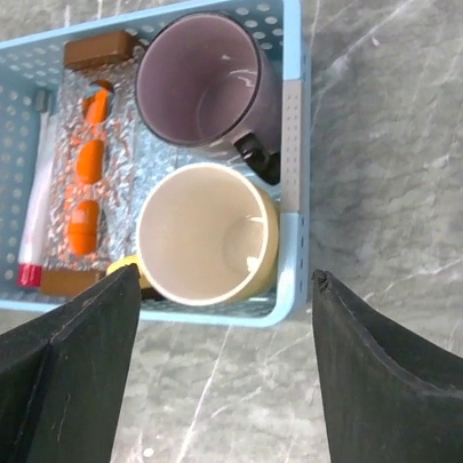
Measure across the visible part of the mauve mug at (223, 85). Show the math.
Actual size: about 8.3 cm
Edge pixels: (197, 151), (246, 31)
Size in pixels = sqrt((246 - 197)^2 + (151 - 31)^2) = 130 px
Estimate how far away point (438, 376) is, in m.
0.07
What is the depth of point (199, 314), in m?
0.29
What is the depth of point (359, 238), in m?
0.35
